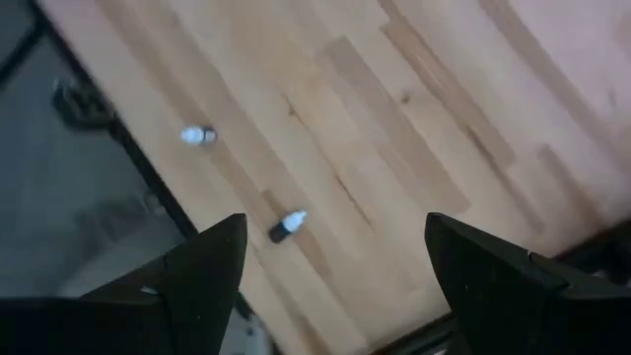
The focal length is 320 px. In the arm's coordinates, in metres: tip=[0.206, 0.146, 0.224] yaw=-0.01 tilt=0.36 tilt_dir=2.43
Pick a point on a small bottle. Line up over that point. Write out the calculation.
Small bottle: at (288, 227)
Where the gripper would land: (387, 165)
Gap right in the image ≈ -0.102 m
Gap up in the image ≈ -0.068 m
Image right, in the arm's axes = (cos(yaw), sin(yaw)) = (cos(-0.01), sin(-0.01)) = (1.000, -0.010)
Image up, in the arm's axes = (-sin(yaw), cos(yaw)) = (0.010, 1.000)
Move = gap right × image right + gap up × image up = -0.102 × (1.000, -0.010) + (-0.068) × (0.010, 1.000) = (-0.103, -0.067) m
Target = tip + move = (0.206, 0.146) + (-0.103, -0.067) = (0.103, 0.079) m
Length of the move = √((-0.103)² + (-0.067)²) = 0.123 m
Lined up before moving (within 0.02 m)? 0.123 ≥ 0.02, so no
